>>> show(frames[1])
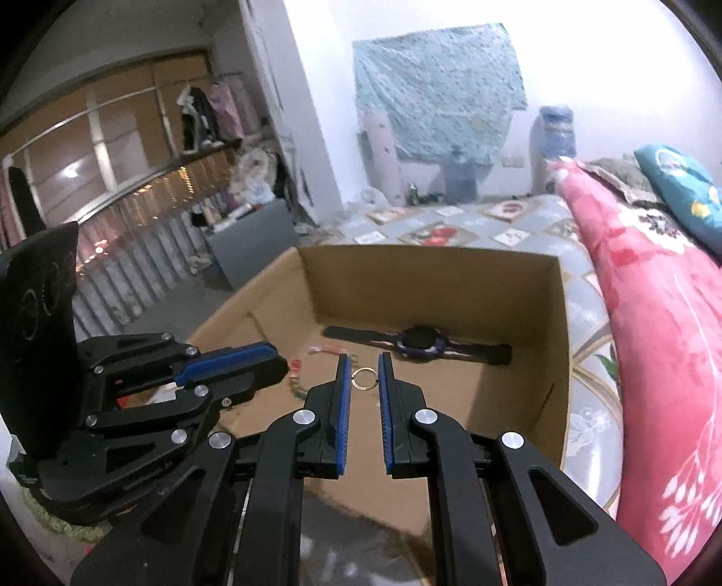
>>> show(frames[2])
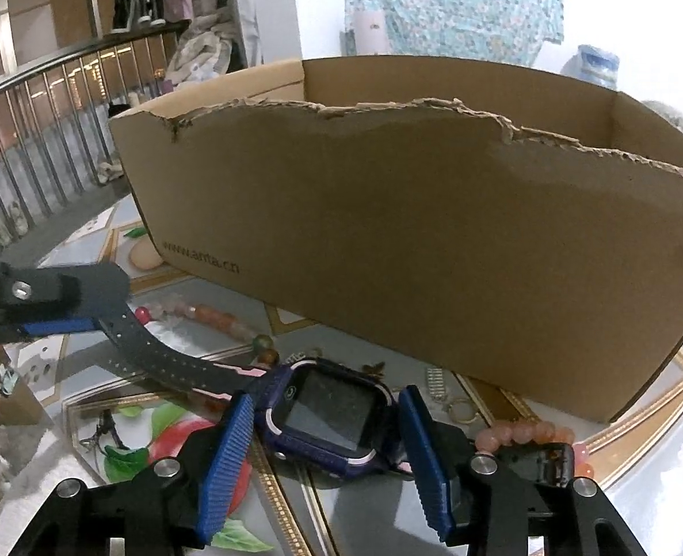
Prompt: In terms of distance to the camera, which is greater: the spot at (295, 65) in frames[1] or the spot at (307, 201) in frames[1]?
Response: spot at (307, 201) in frames[1]

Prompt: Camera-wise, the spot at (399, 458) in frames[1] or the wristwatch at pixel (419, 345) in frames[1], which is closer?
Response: spot at (399, 458) in frames[1]

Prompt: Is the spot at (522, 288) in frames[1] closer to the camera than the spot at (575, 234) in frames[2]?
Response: no

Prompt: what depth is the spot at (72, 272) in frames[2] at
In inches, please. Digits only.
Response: 3.6

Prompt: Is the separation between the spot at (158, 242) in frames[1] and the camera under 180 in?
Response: yes

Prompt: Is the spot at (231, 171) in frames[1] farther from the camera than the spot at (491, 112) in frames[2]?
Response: yes

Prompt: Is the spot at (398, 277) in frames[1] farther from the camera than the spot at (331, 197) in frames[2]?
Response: yes

